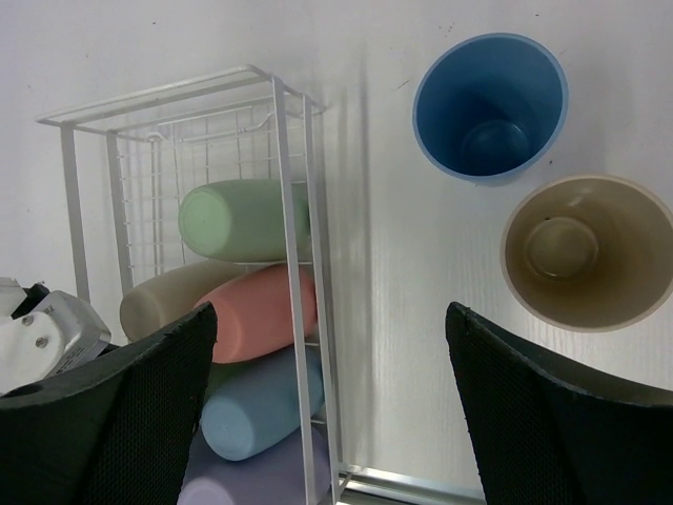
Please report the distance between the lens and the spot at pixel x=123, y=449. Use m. The depth is 0.083 m.
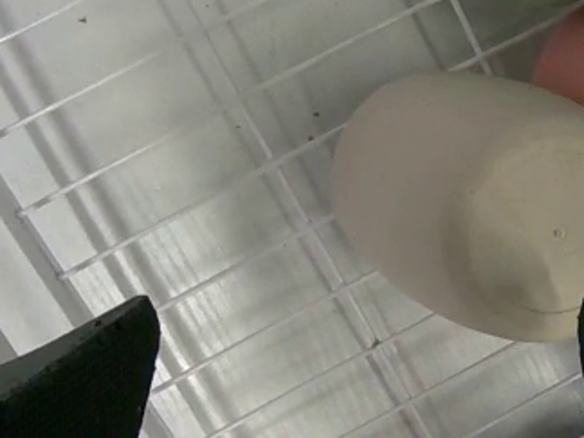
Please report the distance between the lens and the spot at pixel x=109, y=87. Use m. The depth is 0.283 m.
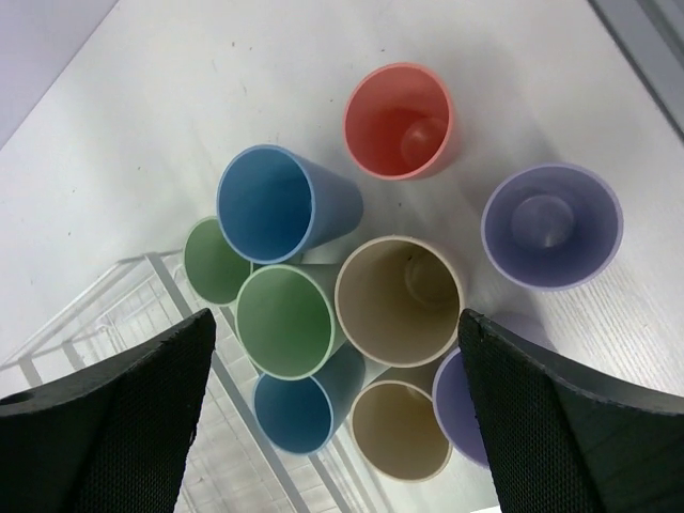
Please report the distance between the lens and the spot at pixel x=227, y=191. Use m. The depth is 0.325 m.
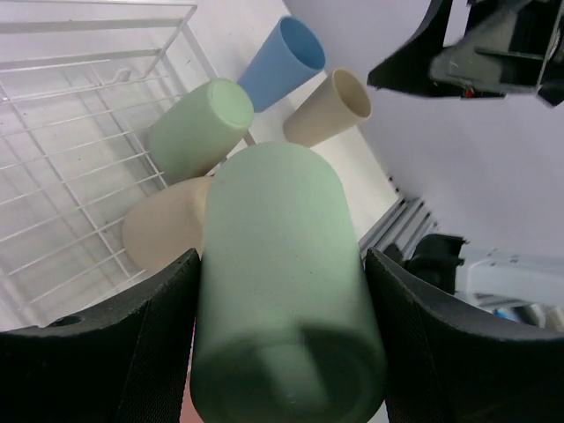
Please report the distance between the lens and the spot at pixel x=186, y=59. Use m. The depth is 0.493 m.
